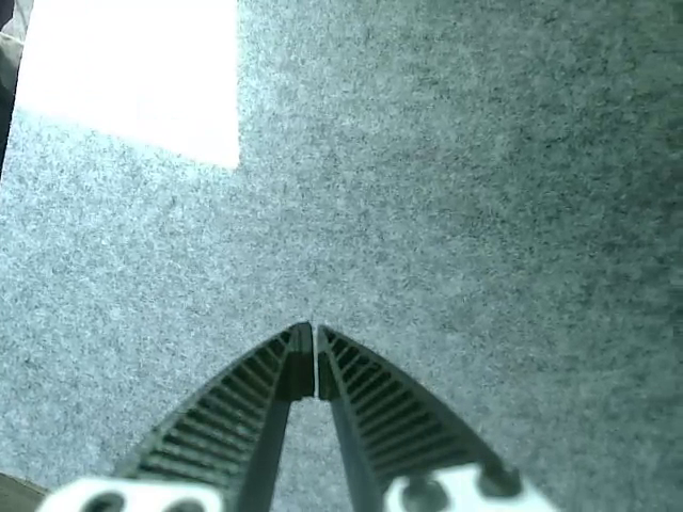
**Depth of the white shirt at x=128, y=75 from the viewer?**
Approximately 0.263 m.

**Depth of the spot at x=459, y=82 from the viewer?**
Approximately 0.233 m.

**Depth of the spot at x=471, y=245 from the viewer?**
Approximately 0.240 m.

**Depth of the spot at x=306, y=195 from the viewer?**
Approximately 0.252 m.

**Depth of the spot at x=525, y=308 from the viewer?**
Approximately 0.239 m.

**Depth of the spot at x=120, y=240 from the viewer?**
Approximately 0.273 m.

